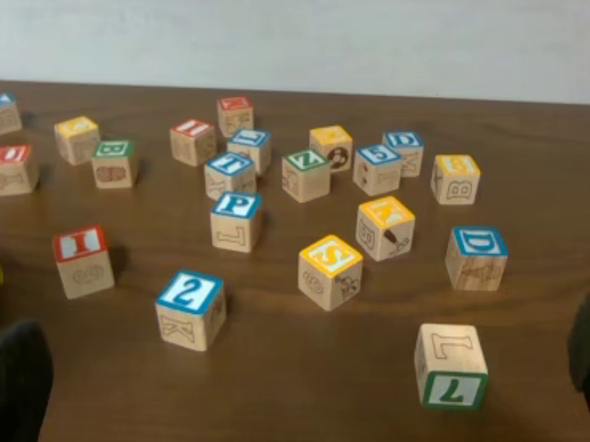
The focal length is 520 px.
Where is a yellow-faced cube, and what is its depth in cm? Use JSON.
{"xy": [329, 260], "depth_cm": 31.2}
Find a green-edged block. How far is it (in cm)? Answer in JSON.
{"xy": [456, 390], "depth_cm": 25.6}
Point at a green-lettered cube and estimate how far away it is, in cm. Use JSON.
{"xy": [448, 351], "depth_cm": 25.6}
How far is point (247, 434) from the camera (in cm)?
25.2
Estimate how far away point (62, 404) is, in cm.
26.4
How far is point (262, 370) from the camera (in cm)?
28.3
